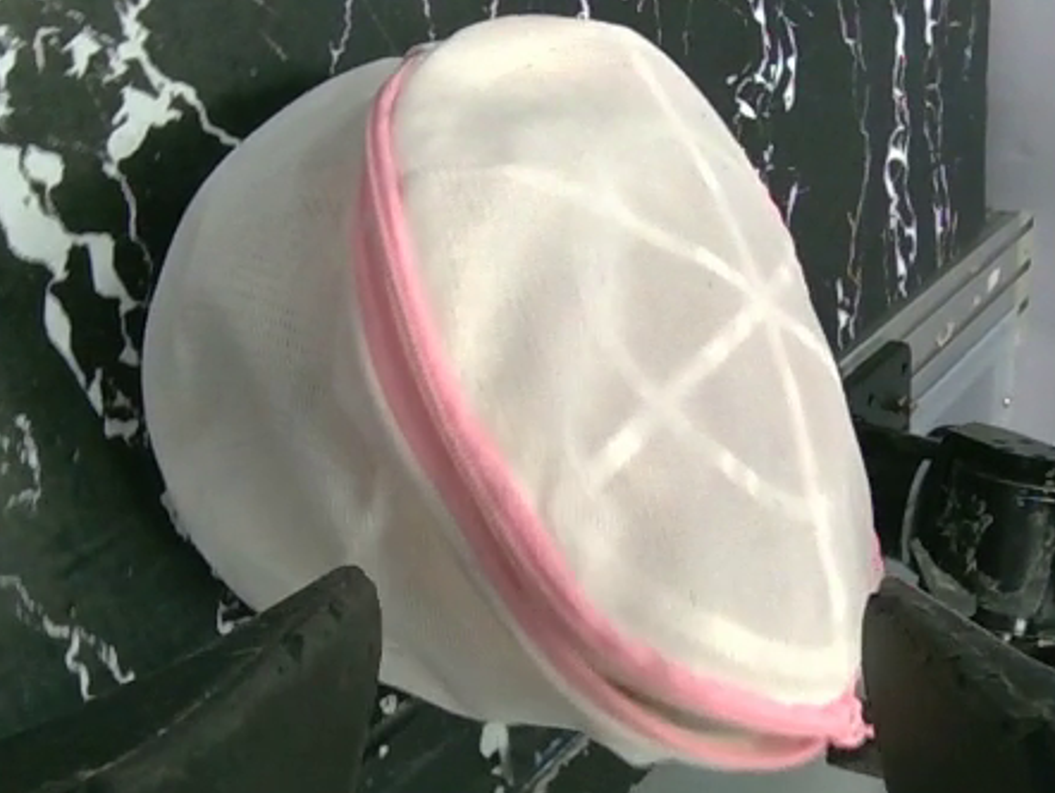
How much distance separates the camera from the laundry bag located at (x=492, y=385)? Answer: 16.5 cm, roughly.
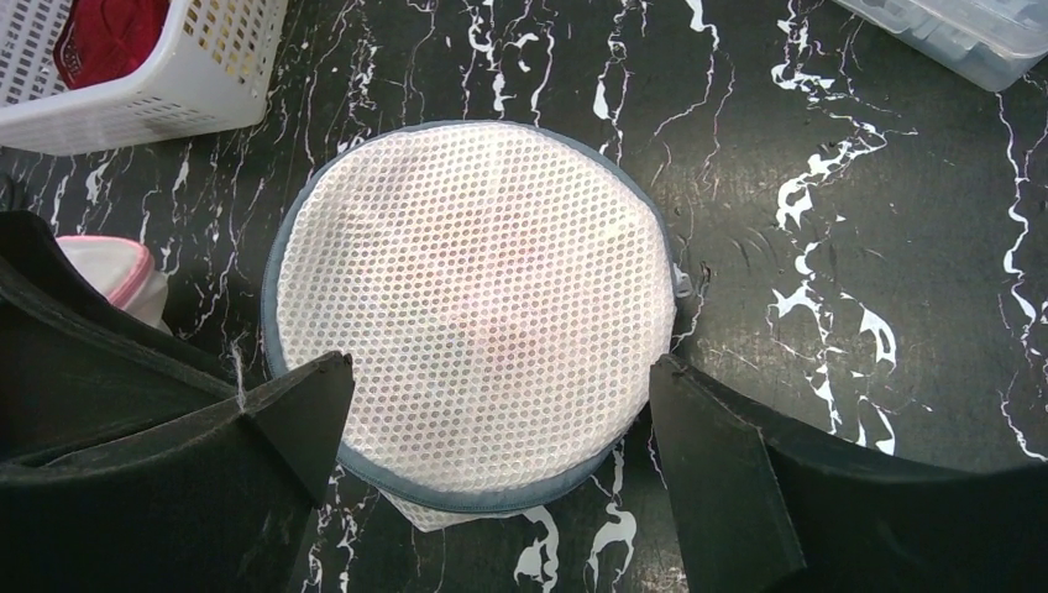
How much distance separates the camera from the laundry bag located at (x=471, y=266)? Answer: 21.2 cm, roughly.
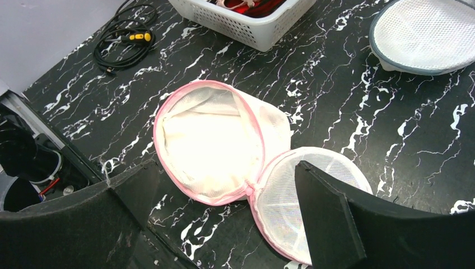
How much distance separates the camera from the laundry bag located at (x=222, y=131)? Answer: 37.7 cm, roughly.
